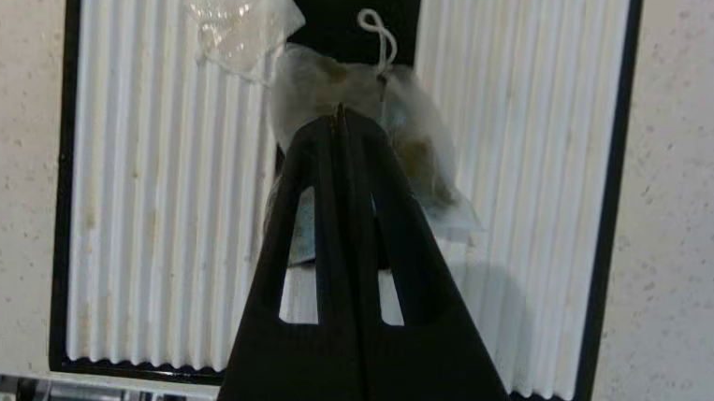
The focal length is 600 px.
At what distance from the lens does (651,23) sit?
0.30 meters

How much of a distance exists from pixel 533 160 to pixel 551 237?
37mm

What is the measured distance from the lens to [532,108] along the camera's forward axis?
0.27 m

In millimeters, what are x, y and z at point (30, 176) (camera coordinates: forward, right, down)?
(279, -160, -11)

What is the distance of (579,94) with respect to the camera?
273 mm

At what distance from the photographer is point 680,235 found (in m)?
0.32

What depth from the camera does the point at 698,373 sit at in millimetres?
332

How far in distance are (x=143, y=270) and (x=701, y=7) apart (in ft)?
0.96

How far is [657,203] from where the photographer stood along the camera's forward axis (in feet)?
1.04

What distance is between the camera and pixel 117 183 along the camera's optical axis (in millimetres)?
255

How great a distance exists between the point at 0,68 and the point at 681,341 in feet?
1.20

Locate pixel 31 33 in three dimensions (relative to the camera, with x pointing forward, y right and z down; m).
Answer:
(0.270, -0.157, -0.080)

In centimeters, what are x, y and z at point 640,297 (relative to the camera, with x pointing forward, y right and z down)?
(32.4, 14.1, 4.8)

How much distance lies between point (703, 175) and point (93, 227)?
294 millimetres

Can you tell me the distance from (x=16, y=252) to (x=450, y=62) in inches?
8.92

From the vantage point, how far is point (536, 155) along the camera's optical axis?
0.903 feet

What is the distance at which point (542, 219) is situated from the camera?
28.3 cm

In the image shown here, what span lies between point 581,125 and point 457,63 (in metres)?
0.06
